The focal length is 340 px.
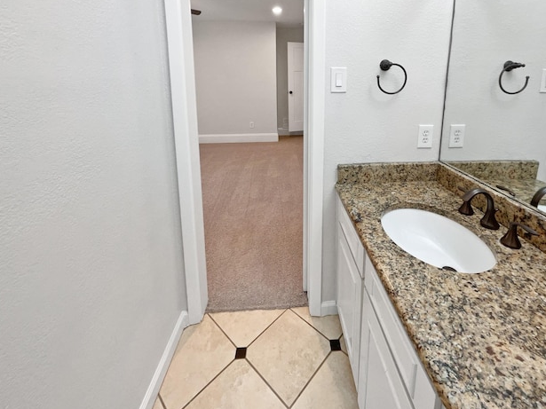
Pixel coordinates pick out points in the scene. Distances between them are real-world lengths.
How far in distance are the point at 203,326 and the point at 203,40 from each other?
6.85 m

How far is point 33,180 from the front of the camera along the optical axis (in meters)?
0.74

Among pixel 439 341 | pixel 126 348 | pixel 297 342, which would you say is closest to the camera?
pixel 439 341

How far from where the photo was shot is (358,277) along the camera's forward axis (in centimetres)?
125

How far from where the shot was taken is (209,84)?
24.7 ft

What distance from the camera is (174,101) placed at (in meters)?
1.61

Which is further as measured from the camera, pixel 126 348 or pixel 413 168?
pixel 413 168

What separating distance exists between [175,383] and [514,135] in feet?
5.60

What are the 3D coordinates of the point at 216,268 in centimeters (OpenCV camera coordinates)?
(-42, 47, 249)

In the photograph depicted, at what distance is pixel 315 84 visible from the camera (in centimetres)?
159

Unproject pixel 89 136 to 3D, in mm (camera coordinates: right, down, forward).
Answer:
(-518, -192, 955)

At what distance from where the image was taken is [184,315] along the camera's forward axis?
1.87 metres

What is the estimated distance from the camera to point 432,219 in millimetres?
1346

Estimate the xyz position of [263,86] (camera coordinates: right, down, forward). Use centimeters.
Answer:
(-22, -263, 759)

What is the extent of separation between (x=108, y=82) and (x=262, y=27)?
7026mm

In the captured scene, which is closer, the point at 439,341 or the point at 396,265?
the point at 439,341

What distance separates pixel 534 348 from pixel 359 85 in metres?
1.29

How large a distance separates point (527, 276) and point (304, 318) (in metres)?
1.28

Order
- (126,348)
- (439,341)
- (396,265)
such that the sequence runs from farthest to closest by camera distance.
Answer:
(126,348) > (396,265) > (439,341)

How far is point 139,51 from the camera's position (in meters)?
1.29

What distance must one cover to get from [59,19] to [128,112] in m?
0.40

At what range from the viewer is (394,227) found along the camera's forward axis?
4.43 ft

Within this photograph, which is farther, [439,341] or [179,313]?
[179,313]
